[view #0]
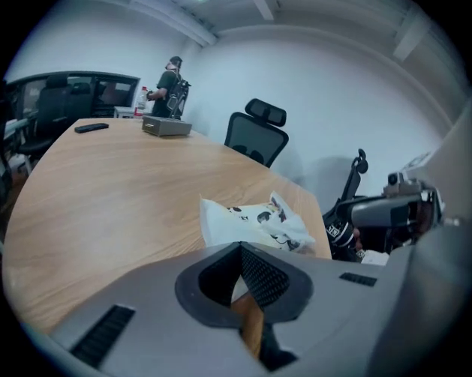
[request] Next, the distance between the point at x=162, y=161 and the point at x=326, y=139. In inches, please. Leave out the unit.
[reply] 55.4
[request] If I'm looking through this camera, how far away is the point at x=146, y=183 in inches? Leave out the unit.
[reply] 6.7
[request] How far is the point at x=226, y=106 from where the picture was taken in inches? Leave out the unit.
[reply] 57.1
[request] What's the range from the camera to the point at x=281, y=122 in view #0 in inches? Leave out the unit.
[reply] 32.8
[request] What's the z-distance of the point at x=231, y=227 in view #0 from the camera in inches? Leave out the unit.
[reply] 5.0
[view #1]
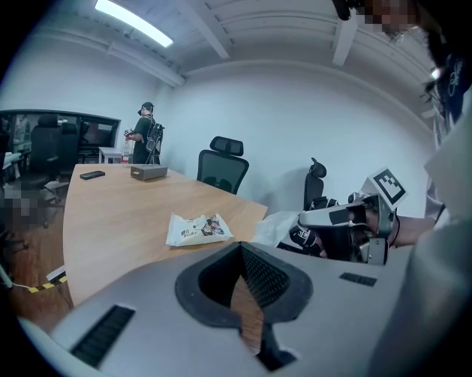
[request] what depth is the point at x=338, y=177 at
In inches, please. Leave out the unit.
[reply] 43.1
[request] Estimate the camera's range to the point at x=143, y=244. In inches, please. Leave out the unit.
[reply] 8.1
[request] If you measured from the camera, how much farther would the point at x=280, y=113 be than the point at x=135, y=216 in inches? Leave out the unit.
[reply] 38.8
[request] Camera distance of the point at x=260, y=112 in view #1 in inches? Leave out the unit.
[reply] 53.6
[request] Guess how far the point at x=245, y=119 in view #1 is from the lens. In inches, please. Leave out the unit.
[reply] 57.3
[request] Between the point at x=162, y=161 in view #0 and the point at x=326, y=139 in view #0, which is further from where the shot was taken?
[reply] point at x=326, y=139 in view #0
